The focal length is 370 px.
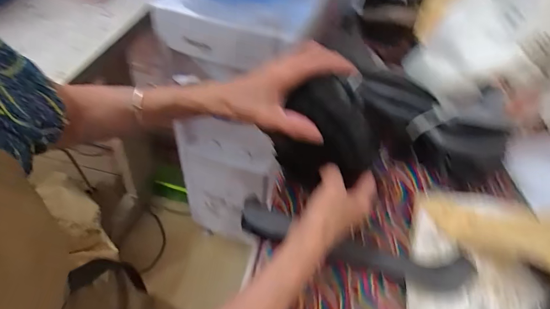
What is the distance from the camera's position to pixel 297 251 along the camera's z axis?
1.239ft

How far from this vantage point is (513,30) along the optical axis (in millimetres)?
521

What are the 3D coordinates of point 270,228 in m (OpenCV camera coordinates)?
(-0.005, 0.093, 0.465)

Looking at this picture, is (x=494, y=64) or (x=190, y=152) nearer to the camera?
(x=494, y=64)

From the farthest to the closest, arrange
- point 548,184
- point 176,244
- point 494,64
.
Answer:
point 176,244
point 548,184
point 494,64

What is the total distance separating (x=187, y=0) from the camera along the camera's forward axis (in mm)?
648

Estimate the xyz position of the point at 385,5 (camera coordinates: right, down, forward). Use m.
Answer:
(0.232, -0.312, 0.775)

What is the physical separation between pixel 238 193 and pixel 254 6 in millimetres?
522

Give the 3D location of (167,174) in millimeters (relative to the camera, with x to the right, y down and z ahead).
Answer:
(-385, 72, 1325)

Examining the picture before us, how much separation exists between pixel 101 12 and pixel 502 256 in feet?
2.581

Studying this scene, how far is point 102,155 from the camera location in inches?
54.37

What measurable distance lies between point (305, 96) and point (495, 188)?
340 mm

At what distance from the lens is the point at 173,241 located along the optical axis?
1292 millimetres

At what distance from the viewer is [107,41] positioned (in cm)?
66.7

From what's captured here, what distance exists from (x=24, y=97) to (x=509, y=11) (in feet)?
2.010

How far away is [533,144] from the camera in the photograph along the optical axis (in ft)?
1.994

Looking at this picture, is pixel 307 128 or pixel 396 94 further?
pixel 396 94

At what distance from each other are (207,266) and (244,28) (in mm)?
873

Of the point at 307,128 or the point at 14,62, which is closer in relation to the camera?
the point at 14,62

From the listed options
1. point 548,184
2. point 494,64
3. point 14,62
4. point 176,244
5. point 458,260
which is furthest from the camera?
point 176,244

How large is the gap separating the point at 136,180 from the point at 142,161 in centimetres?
6.8

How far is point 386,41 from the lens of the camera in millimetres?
813

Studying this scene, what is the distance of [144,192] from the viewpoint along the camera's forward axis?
1326 millimetres
